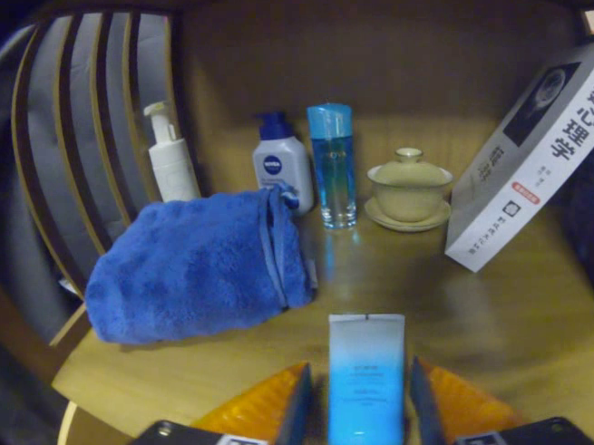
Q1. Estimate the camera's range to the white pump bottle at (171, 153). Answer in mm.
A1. About 296 millimetres

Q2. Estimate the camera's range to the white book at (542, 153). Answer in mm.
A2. About 135 millimetres

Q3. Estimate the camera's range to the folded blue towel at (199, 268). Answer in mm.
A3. About 169 millimetres

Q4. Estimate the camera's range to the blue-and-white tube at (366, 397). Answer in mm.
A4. About 102 millimetres

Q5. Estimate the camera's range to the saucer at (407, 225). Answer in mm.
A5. About 255 millimetres

